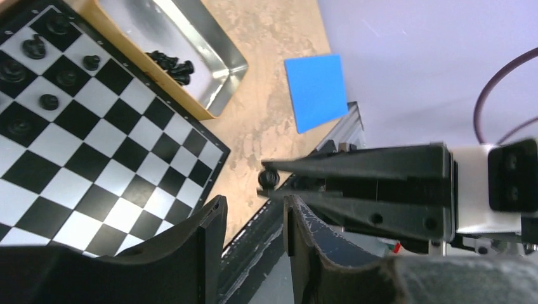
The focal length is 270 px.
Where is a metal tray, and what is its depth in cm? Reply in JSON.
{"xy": [170, 26], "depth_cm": 37.3}
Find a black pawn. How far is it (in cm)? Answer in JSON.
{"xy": [34, 50], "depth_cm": 24.9}
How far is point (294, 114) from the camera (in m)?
0.595
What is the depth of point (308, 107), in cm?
63.0
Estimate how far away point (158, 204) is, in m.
0.343
